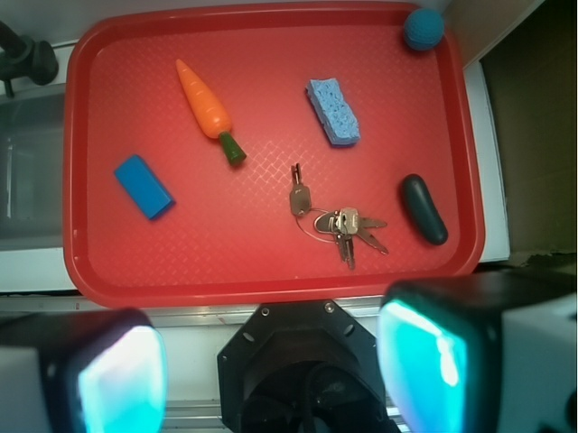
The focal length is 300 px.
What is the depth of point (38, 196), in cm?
30.5
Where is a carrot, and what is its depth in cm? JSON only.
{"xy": [213, 119], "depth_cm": 28.7}
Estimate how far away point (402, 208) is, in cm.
29.9
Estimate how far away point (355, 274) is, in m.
0.294
